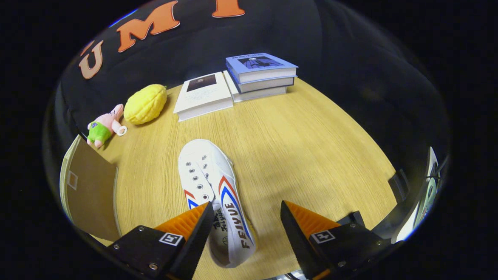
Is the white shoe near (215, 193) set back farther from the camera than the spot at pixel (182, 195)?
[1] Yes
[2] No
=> [2] No
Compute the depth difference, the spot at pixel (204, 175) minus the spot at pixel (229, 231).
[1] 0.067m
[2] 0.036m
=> [1] 0.067m
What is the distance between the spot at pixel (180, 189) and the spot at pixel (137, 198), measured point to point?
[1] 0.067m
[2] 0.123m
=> [2] 0.123m
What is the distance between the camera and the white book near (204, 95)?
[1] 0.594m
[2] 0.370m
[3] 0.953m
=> [2] 0.370m
